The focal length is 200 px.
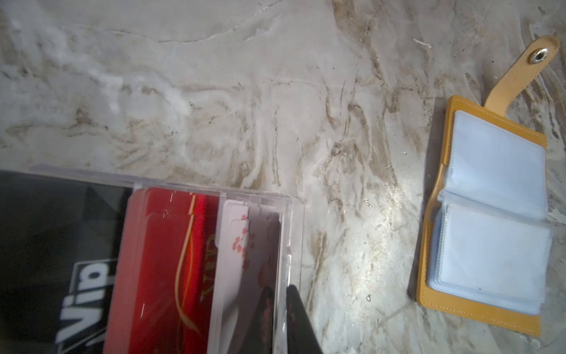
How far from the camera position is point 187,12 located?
15.0 cm

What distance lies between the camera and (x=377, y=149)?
158 mm

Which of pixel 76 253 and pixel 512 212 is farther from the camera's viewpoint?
pixel 512 212

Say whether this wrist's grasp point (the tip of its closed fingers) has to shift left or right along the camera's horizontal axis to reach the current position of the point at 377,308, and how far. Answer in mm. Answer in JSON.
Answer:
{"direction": "right", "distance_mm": 72}

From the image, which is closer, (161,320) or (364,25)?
(161,320)

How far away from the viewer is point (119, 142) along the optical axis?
5.28 inches

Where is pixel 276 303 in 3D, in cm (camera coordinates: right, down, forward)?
(-0.1, 5.4, 9.8)

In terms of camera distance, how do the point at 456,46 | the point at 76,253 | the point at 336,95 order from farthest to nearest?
the point at 456,46 > the point at 336,95 > the point at 76,253

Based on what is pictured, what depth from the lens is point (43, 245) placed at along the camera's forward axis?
6.9cm

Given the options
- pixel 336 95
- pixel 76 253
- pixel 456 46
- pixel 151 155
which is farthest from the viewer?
pixel 456 46

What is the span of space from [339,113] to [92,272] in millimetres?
167

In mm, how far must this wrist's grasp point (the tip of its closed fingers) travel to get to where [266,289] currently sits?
9

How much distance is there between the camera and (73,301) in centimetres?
7.3

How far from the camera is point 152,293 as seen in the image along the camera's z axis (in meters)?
0.078

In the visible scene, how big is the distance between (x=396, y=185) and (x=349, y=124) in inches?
2.29

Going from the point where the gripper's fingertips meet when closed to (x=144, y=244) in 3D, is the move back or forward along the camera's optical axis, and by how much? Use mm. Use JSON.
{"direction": "back", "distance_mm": 18}

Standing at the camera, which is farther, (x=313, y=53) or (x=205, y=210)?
(x=313, y=53)

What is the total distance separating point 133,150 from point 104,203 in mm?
67

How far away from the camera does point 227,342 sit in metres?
0.087

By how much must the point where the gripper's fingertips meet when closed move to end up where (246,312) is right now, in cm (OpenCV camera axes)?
(-1.5, 0.5, 0.0)

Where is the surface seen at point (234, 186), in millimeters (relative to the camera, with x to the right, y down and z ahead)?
(-32, 0, 141)

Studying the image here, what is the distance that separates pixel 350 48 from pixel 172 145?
157 millimetres

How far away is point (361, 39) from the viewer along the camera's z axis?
0.549 feet

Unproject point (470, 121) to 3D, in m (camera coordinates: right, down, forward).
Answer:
(0.154, -0.049, 0.161)

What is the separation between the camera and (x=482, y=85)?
0.587 ft

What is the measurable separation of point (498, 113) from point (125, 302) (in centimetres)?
28.6

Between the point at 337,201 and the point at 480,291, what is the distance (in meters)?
0.121
